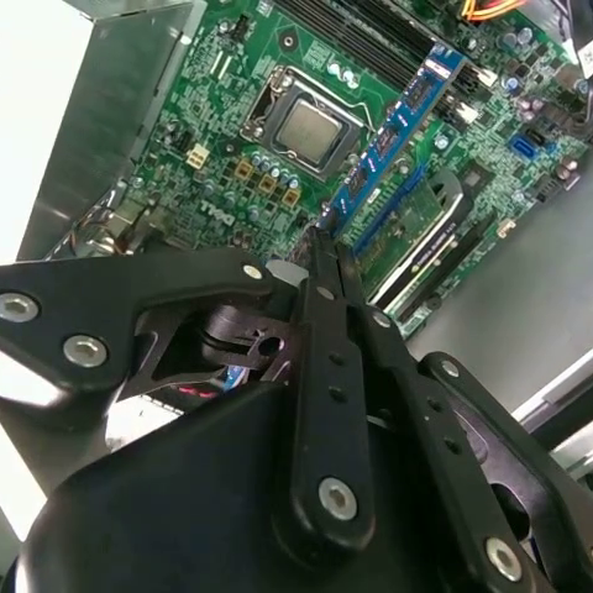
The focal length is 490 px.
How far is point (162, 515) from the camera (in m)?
0.060
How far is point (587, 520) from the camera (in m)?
0.090
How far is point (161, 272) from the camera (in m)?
0.100
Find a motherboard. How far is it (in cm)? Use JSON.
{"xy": [290, 87], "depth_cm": 29.9}
